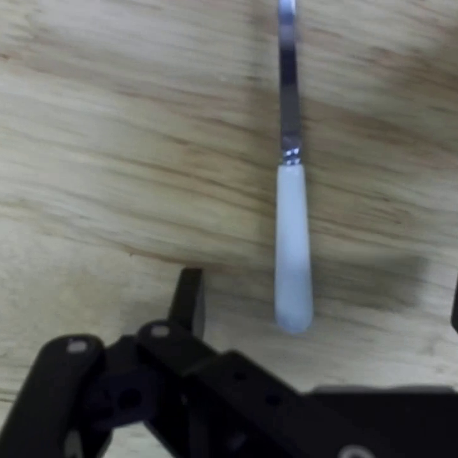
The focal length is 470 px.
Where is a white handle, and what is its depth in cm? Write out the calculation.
Position in the image: (291, 282)
Opposite edges: (293, 165), (293, 333)
Apparent span = 333 − 165 = 168 px
Physical span ≈ 5.9 cm
Distance from the camera = focal length × physical span / apparent span = 470 × 5.9 / 168 = 16.5 cm
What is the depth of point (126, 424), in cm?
11.6
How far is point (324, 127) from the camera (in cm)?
14.9
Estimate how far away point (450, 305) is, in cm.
17.6
